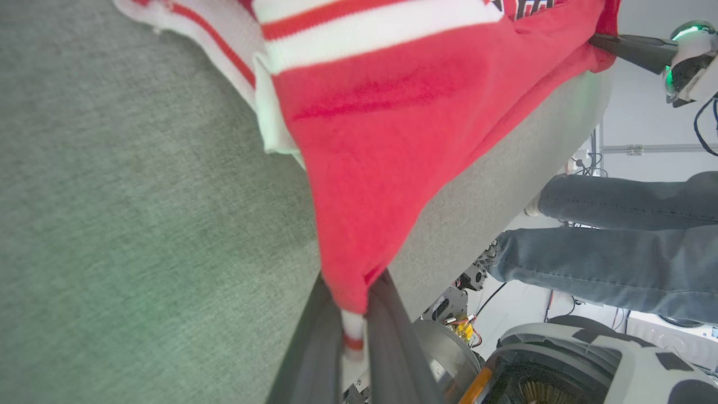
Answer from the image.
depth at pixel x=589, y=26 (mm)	275
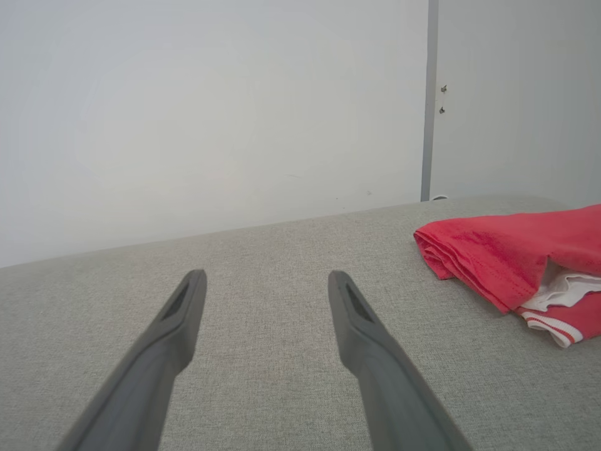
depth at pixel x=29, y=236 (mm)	652
